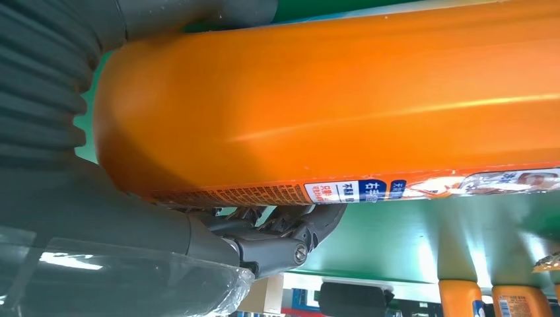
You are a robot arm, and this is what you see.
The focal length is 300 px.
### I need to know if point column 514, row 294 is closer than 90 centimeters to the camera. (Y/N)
Y

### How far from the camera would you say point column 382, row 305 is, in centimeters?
94.0

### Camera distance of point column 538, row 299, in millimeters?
540

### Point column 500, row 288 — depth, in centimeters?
56.7

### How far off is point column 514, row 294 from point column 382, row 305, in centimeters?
45.9

